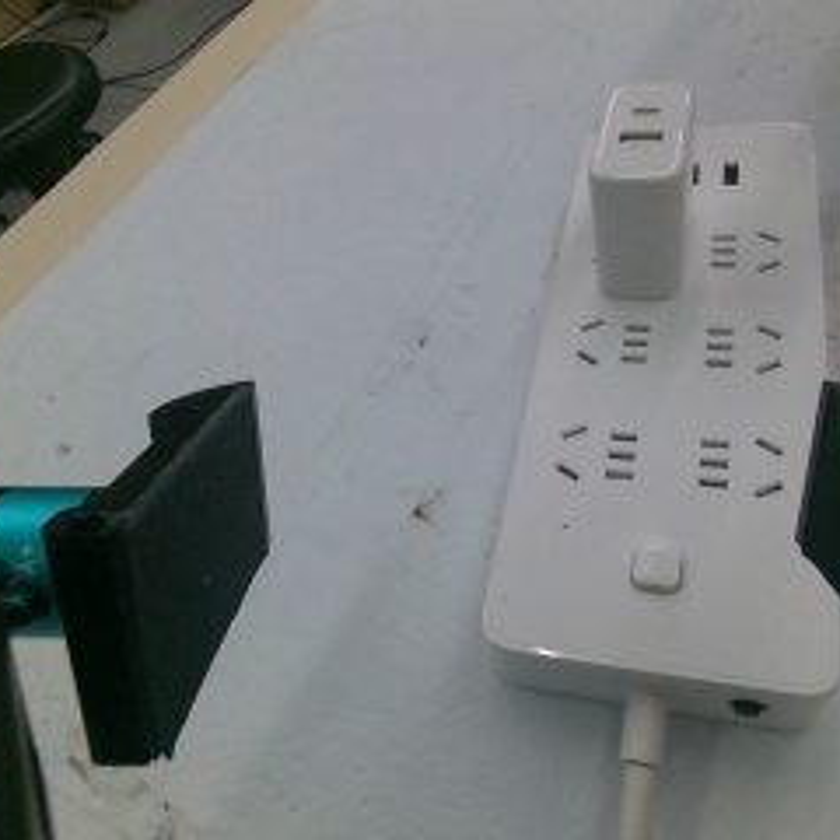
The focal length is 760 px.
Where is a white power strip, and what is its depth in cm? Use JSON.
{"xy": [659, 593], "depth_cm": 19.1}
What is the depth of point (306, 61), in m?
0.448
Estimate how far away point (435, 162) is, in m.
0.364
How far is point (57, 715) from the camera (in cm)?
23.5
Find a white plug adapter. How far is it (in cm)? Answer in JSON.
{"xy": [642, 148], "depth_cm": 21.8}
